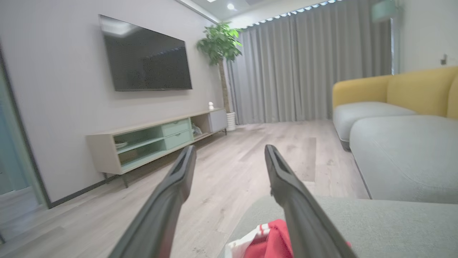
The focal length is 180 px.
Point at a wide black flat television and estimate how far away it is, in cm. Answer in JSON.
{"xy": [146, 59], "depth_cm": 201.4}
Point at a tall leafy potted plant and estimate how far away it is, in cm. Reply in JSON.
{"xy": [219, 42], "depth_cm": 295.5}
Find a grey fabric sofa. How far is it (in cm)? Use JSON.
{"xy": [404, 157], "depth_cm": 62.1}
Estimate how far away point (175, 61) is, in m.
2.408
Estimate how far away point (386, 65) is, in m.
2.718
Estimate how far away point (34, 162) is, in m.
1.279
